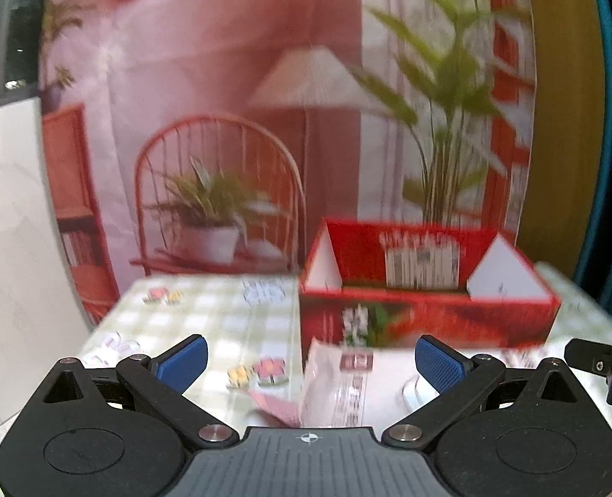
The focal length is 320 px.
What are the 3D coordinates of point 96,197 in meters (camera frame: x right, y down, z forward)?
(-0.542, -0.138, 0.703)

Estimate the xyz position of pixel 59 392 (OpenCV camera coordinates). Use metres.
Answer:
(-0.077, 0.044, 0.071)

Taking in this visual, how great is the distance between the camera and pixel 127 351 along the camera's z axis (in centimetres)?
40.8

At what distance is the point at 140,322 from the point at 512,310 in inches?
21.00

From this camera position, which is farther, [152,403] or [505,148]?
[505,148]

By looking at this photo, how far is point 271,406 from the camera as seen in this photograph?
0.958 feet

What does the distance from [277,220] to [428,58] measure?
467 millimetres

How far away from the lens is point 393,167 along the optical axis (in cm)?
62.5

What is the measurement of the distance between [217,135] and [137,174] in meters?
0.23

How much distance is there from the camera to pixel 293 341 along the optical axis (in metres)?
0.44

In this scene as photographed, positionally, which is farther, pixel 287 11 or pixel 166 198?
pixel 166 198

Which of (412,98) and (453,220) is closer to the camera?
(412,98)

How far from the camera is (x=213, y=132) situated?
0.62 meters

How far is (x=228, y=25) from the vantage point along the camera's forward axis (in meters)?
0.53

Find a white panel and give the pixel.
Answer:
[10, 229]

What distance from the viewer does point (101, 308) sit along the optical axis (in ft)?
2.78

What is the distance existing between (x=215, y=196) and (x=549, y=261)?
2.804 feet

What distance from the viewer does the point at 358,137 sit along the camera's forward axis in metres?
0.61

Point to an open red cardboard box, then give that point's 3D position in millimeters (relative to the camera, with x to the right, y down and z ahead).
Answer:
(424, 315), at (123, 69, 313)
